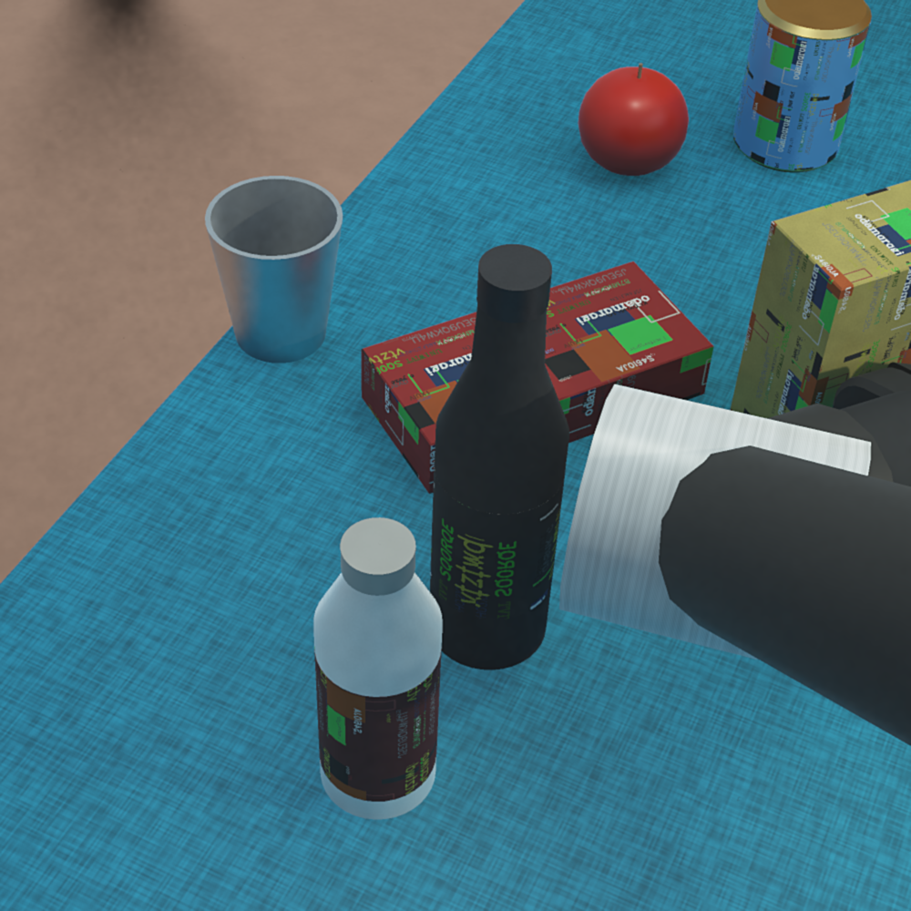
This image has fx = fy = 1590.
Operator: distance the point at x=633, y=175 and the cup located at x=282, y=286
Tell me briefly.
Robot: Looks like 298 millimetres.
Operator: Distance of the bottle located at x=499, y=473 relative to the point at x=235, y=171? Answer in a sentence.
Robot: I'd say 2005 millimetres.
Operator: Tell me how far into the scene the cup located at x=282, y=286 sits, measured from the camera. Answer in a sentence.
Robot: The camera is 890 millimetres from the cup located at x=282, y=286.
